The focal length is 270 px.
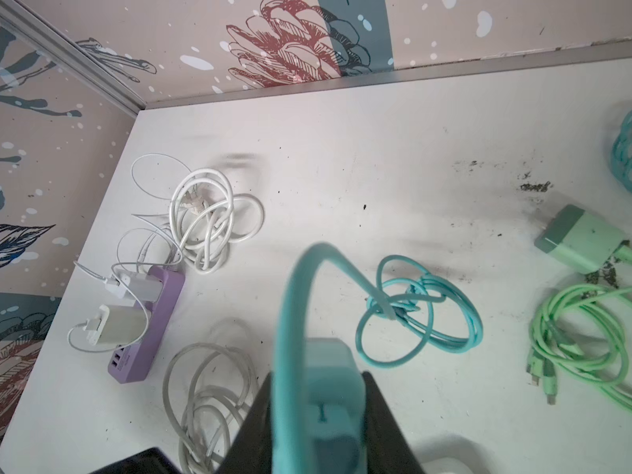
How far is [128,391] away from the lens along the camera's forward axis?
1.373 ft

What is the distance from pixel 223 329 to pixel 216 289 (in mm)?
58

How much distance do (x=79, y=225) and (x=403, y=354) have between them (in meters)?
0.74

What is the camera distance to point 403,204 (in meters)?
0.32

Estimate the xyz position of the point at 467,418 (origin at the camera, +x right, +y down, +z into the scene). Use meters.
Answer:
(0.140, 0.156, 0.245)

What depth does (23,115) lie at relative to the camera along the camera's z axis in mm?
522

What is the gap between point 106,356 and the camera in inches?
18.05

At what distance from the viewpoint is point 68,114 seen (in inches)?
22.79

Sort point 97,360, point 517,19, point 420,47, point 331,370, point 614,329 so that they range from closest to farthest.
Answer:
1. point 331,370
2. point 614,329
3. point 517,19
4. point 420,47
5. point 97,360

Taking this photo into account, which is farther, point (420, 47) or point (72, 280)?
point (72, 280)

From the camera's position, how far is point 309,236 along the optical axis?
0.36 metres

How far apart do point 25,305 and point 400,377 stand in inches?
29.34

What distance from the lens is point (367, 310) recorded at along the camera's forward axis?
0.30 meters

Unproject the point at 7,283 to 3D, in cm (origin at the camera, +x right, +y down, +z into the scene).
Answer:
(-60.9, 8.5, 53.5)

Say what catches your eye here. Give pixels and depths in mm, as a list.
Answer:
- teal charger plug (327, 381): 75 mm
- white tabletop (351, 164): 365 mm

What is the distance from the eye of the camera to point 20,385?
0.57 meters

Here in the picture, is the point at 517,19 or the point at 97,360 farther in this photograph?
the point at 97,360

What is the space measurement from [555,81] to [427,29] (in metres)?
0.16
